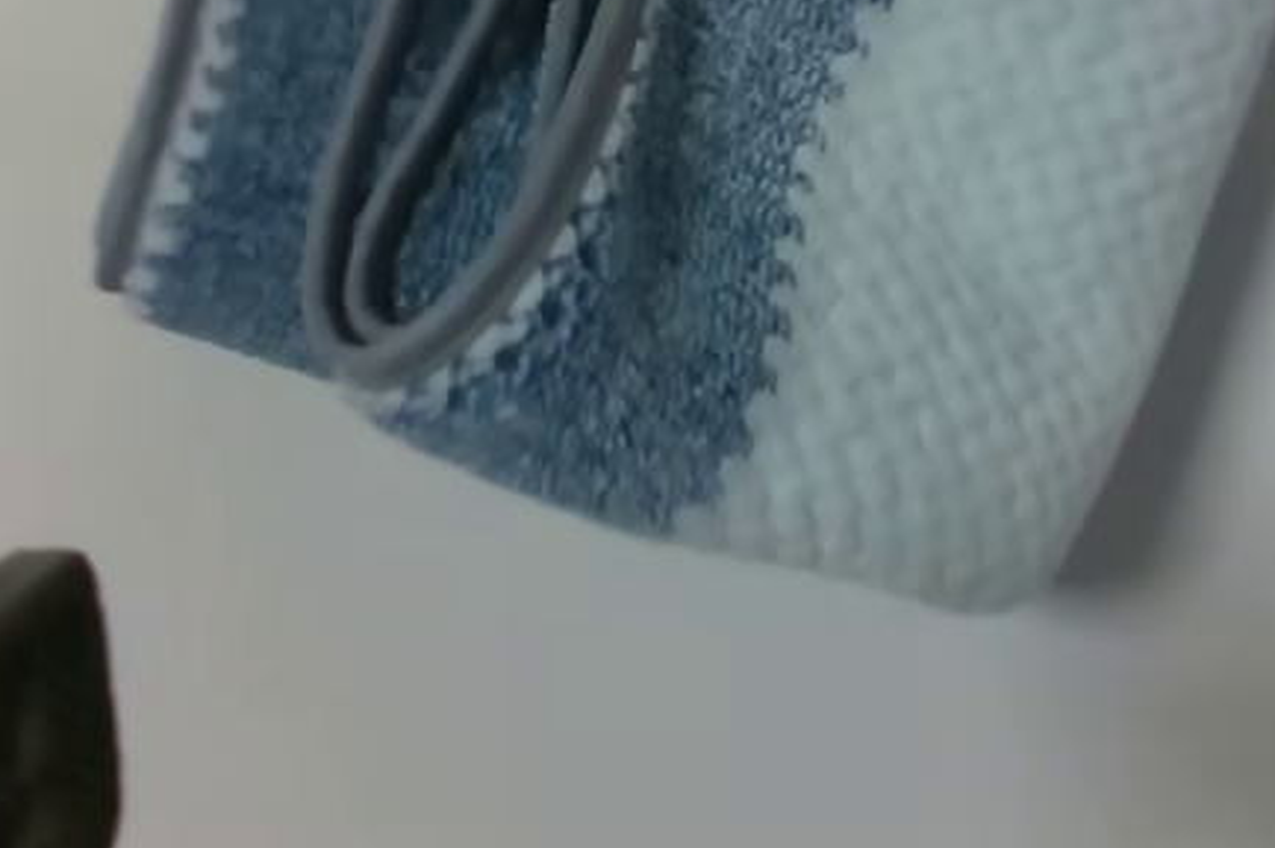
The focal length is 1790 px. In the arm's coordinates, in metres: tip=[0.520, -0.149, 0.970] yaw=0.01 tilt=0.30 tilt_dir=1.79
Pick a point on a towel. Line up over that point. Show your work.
Towel: at (761, 36)
Going straight down, the gripper lands at: (782, 316)
Gap right in the image ≈ -0.005 m
Gap up in the image ≈ 0.041 m
Image right, in the arm's axes = (cos(yaw), sin(yaw)) = (cos(0.01), sin(0.01)) = (1.000, 0.010)
Image up, in the arm's axes = (-sin(yaw), cos(yaw)) = (-0.010, 1.000)
Move = gap right × image right + gap up × image up = -0.005 × (1.000, 0.010) + 0.041 × (-0.010, 1.000) = (-0.005, 0.041) m
Goal = tip + move = (0.520, -0.149) + (-0.005, 0.041) = (0.515, -0.108) m
Length of the move = √((-0.005)² + 0.041²) = 0.041 m
Already lined up (within 0.02 m)? 0.041 ≥ 0.02, so no
